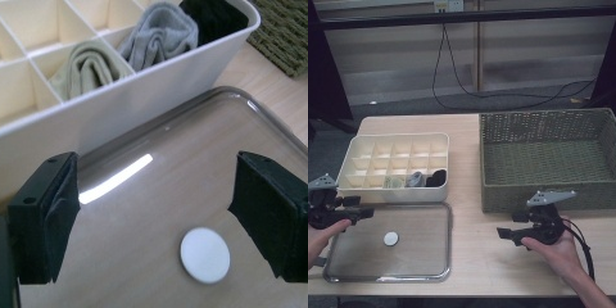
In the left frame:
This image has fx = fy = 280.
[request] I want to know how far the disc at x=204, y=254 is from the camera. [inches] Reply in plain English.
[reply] The disc at x=204, y=254 sits 7.4 in from the camera.
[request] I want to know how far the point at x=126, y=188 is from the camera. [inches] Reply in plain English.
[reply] The point at x=126, y=188 sits 8.0 in from the camera.
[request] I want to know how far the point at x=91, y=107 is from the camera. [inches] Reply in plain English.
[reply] The point at x=91, y=107 sits 6.0 in from the camera.
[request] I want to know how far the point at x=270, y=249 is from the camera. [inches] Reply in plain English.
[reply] The point at x=270, y=249 sits 3.3 in from the camera.
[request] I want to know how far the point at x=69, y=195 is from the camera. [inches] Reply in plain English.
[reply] The point at x=69, y=195 sits 3.6 in from the camera.
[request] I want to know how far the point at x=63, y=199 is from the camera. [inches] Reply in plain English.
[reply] The point at x=63, y=199 sits 3.3 in from the camera.
